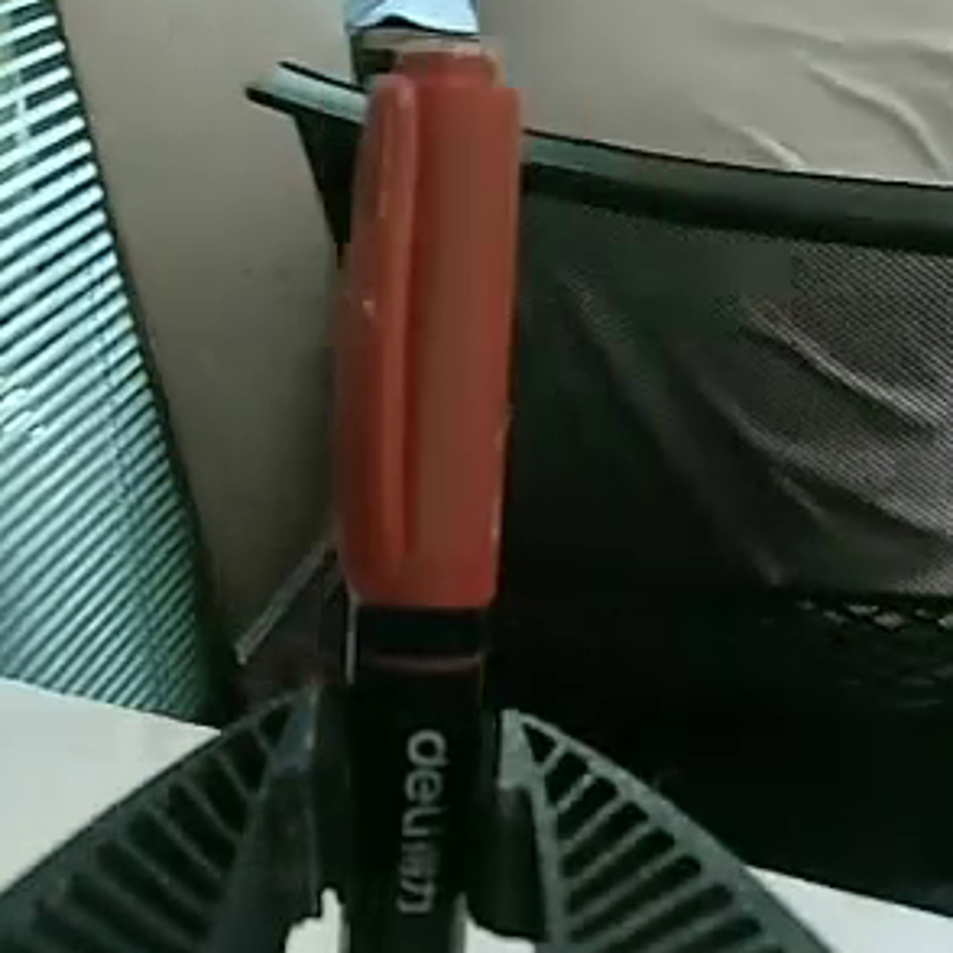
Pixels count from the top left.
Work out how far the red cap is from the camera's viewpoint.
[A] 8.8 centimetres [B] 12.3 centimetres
B
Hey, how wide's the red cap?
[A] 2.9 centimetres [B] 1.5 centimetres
B
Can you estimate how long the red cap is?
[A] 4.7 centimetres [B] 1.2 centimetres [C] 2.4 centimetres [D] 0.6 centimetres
A
